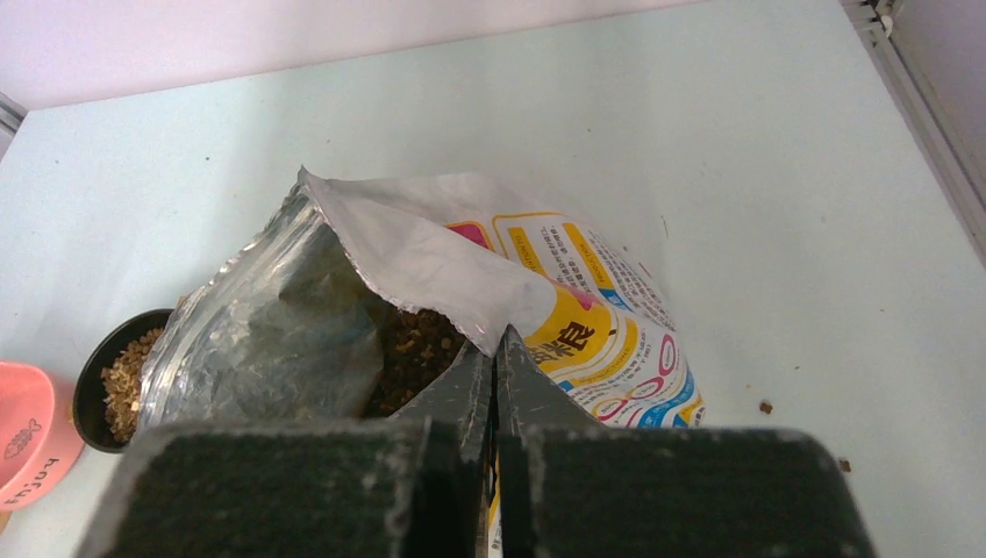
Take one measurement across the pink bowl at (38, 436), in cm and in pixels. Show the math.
Physical size ≈ 10.7 cm
Edges: (41, 371), (41, 494)
Size in pixels = 494 - 371 = 123 px
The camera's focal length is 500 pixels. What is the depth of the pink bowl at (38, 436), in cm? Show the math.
Depth = focal length * physical size / size in pixels = 500 * 10.7 / 123 = 43.5 cm
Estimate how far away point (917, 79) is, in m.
0.529
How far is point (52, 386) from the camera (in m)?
0.441
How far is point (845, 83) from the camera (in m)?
0.518
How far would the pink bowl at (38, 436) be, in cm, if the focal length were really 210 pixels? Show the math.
Depth = focal length * physical size / size in pixels = 210 * 10.7 / 123 = 18.3 cm
